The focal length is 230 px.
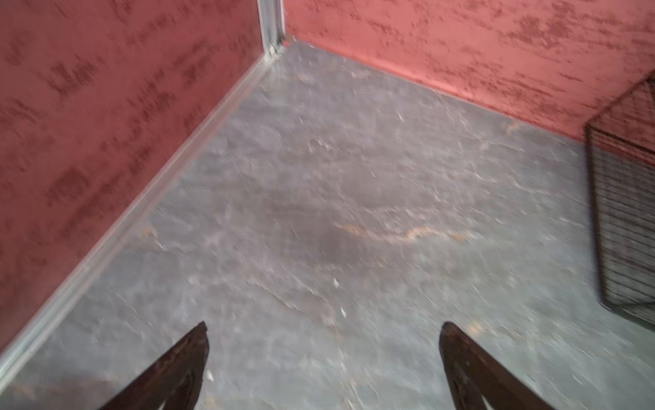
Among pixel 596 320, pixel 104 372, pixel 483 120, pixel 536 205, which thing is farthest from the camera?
pixel 483 120

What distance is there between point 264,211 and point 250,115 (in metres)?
0.157

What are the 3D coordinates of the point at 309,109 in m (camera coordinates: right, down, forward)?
(-0.029, -0.143, 0.374)

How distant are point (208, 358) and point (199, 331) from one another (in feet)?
0.566

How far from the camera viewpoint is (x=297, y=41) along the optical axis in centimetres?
45.1

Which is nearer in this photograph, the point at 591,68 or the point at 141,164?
the point at 141,164

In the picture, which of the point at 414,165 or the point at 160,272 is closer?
the point at 160,272

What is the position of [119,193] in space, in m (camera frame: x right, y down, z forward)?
(-0.269, -0.015, 0.296)

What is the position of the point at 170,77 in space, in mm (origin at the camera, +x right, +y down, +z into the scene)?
(-211, -160, 309)

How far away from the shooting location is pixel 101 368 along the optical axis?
0.210 metres

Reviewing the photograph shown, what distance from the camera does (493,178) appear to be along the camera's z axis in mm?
350

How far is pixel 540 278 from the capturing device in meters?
0.289

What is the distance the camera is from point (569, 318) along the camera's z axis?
0.272 metres

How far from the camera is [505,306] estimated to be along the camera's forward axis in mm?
270

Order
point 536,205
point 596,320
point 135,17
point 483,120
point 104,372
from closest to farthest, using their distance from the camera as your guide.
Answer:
point 104,372, point 135,17, point 596,320, point 536,205, point 483,120

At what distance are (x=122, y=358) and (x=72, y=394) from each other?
0.040 metres

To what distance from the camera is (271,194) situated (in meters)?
0.302

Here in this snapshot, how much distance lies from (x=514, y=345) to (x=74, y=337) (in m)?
0.444

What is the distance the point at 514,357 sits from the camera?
24.8 centimetres

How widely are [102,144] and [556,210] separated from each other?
1.932 feet

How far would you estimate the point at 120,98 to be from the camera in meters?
0.259

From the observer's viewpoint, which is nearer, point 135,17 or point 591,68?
point 135,17

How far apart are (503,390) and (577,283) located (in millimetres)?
348
